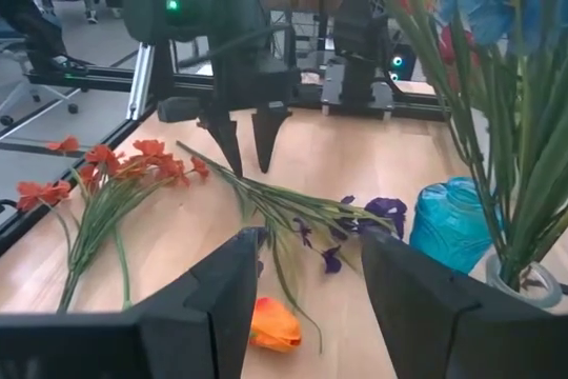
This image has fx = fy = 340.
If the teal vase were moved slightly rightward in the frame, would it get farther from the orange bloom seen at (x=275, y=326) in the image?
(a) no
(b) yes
b
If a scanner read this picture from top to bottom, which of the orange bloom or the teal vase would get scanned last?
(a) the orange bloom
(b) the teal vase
a
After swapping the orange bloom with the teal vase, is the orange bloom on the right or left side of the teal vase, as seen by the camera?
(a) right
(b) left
a
